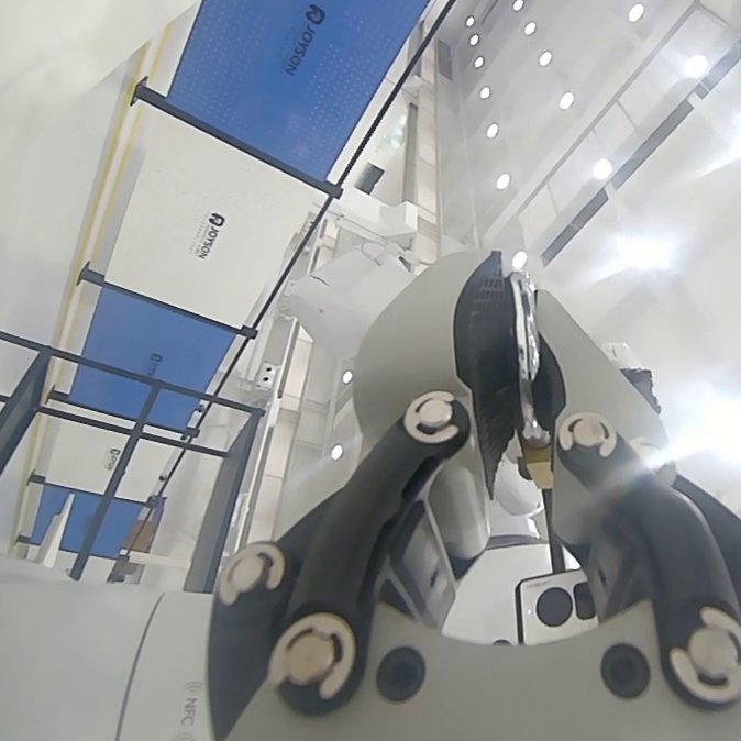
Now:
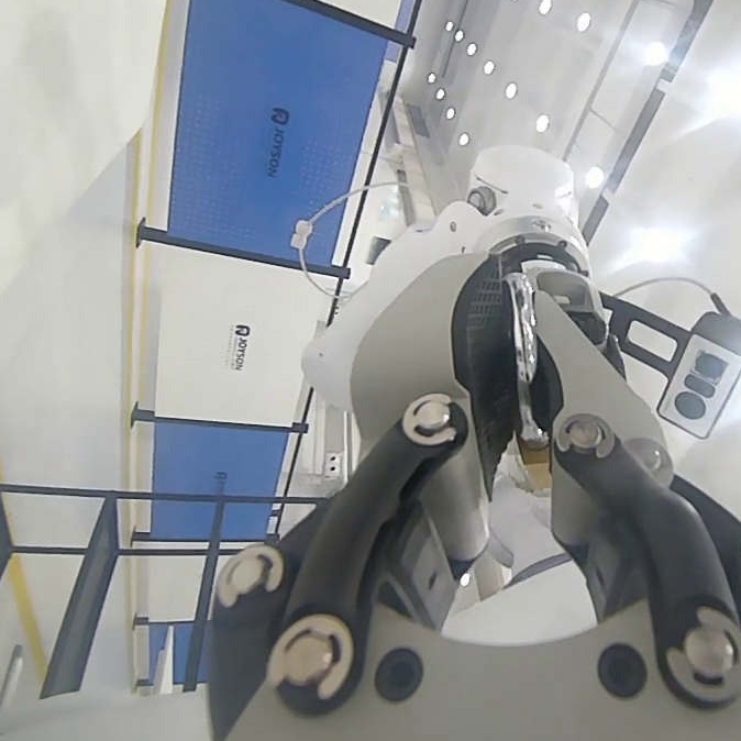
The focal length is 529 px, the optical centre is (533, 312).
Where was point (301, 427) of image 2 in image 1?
[250, 332]
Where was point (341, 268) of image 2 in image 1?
[334, 186]
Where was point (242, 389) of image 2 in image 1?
[200, 278]
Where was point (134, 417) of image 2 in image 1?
[83, 276]
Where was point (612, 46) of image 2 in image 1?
[657, 46]
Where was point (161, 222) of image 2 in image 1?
[162, 87]
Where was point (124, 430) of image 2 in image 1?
[69, 286]
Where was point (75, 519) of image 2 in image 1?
[0, 364]
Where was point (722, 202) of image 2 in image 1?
[717, 230]
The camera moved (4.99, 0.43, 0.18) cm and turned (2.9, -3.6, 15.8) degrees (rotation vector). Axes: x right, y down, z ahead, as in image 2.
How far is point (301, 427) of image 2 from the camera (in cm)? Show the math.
Match in image 1: (250, 332)
Lens distortion: small
Without the rotation = (250, 332) rotated by (-2.9, 3.6, -15.8) degrees = (308, 428)
Shift in x = 308 - 301 = 7 px, too small to triangulate
Estimated depth ≈ 417.0 cm
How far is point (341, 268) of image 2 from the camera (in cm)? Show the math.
Match in image 1: (334, 186)
Lens distortion: small
Without the rotation = (334, 186) rotated by (-2.9, 3.6, -15.8) degrees = (350, 269)
Shift in x = 350 - 341 = 9 px, too small to triangulate
Estimated depth ≈ 338.4 cm
